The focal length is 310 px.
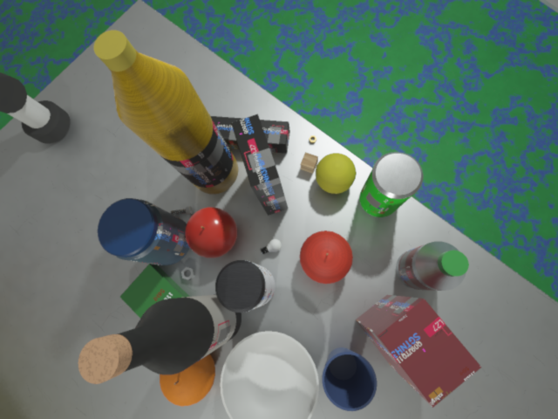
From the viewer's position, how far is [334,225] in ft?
1.74

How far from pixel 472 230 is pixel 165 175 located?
117.0 cm

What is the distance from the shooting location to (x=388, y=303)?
433 mm

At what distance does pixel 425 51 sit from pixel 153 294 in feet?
5.02

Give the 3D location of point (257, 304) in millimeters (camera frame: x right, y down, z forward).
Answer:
(-27, 119, 397)

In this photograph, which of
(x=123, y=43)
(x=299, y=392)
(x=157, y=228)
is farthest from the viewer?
(x=299, y=392)

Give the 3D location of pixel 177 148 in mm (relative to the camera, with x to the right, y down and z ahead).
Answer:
(-124, -74, 382)

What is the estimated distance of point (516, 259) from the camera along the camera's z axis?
3.886 feet

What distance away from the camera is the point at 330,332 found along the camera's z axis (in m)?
0.49

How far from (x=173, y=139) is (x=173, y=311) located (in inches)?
7.43

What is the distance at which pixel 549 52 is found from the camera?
4.494 ft

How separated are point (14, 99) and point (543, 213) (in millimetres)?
1628

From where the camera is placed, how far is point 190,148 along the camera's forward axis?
0.39 metres

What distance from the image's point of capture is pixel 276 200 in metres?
0.47

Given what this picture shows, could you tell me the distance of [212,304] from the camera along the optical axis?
40.0 cm

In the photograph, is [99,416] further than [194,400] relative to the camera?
Yes

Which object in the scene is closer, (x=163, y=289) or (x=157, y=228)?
(x=157, y=228)

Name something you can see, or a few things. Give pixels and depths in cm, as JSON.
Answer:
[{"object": "cup", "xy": [349, 380], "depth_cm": 46.5}, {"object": "can", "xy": [391, 183], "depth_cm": 41.3}, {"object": "box", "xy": [151, 289], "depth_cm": 50.6}, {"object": "bottle", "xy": [167, 114], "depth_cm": 33.0}]
